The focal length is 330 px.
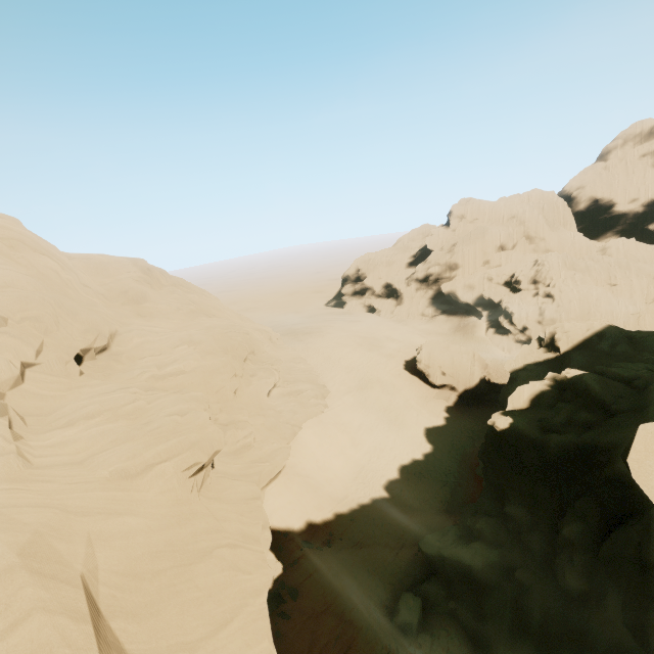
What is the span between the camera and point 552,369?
30250 millimetres

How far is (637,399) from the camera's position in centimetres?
1672

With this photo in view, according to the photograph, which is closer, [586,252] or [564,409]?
[564,409]

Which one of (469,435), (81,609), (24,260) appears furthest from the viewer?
(469,435)

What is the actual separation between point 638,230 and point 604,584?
97144 mm

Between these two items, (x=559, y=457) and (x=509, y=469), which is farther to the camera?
(x=509, y=469)

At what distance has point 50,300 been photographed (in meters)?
18.3

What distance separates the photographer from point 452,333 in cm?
6488

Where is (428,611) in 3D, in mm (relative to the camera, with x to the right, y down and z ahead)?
(5203, 14564, 16734)

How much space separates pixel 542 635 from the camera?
13.8 meters

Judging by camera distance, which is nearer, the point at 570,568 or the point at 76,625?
the point at 76,625

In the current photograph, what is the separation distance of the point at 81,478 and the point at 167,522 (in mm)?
3466

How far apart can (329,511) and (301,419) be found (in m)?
8.90

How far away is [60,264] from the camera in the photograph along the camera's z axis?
74.4 feet

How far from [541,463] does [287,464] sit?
17684 mm

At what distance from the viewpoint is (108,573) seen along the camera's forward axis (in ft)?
30.0

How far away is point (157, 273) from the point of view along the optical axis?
33406mm

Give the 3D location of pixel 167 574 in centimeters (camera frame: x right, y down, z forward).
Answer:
(-521, 808, 1066)

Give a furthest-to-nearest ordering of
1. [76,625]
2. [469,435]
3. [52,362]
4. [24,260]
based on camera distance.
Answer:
[469,435] → [24,260] → [52,362] → [76,625]

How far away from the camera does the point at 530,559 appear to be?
53.1 feet

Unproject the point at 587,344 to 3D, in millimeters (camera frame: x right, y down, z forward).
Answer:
(24443, 1681, 30734)

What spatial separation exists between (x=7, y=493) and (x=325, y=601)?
51.0 ft

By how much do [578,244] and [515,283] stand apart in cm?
2256
